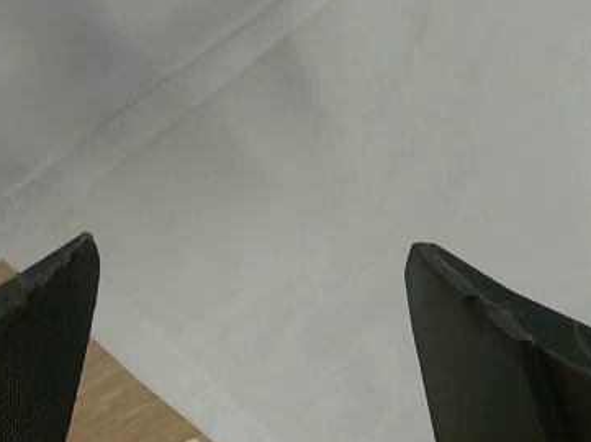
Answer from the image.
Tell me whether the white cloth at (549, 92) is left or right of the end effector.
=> right
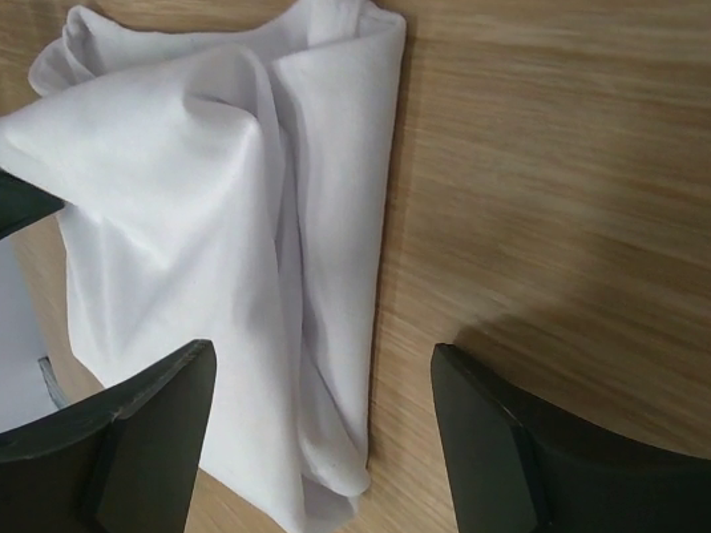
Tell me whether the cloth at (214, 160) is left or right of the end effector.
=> left
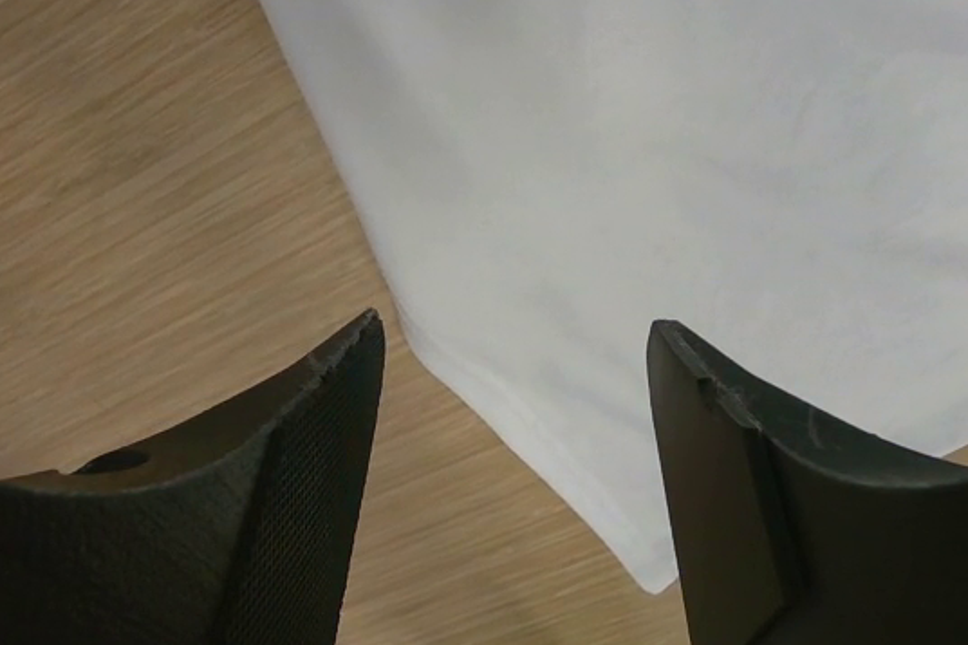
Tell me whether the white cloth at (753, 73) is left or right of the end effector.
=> right
